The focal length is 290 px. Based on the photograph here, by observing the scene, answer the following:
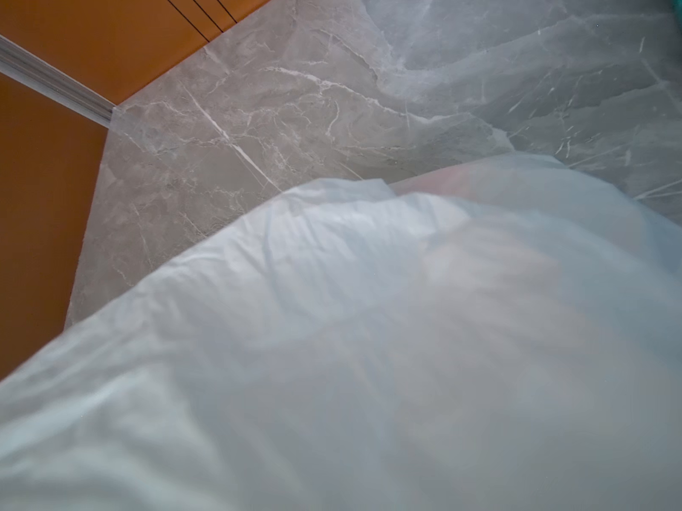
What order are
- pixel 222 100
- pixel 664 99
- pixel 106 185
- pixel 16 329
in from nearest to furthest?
pixel 664 99 → pixel 222 100 → pixel 16 329 → pixel 106 185

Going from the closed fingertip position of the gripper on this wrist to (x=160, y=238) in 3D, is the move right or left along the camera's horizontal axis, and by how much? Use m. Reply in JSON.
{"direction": "left", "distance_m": 0.284}

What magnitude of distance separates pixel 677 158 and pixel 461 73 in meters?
0.17

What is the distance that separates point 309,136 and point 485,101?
19.3cm

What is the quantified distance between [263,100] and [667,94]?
0.41 metres

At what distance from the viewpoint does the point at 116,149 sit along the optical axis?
0.61 metres

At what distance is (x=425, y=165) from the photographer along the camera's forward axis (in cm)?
26.7

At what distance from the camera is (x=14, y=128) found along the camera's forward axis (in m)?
0.56

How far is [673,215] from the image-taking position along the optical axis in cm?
17.7

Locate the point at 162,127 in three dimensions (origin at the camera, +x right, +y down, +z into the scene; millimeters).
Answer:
(-331, -221, 534)

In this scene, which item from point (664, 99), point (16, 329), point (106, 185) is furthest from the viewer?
point (106, 185)

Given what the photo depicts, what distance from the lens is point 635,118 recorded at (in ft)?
0.65

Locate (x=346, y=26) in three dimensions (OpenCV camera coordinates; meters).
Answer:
(0.007, -0.274, 0.362)

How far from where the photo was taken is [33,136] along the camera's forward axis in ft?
1.90

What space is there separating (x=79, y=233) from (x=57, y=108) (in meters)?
0.26

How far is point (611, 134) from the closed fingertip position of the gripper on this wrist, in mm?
256

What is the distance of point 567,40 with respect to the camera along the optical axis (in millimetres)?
230

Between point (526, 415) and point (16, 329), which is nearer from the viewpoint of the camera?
point (526, 415)

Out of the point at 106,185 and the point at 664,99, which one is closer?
the point at 664,99

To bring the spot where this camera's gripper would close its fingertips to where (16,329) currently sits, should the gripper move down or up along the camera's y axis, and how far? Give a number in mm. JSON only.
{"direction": "down", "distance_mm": 72}

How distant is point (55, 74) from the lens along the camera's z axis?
23.52 inches

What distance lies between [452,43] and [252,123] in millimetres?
269

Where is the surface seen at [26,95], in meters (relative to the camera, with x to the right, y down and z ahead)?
(-0.629, -0.300, 0.577)

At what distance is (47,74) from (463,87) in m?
0.81

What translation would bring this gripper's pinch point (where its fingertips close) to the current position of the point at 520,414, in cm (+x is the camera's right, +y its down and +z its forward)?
(8.3, 2.1, 3.9)

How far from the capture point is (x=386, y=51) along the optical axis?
320mm

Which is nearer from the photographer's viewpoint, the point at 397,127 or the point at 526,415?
the point at 526,415
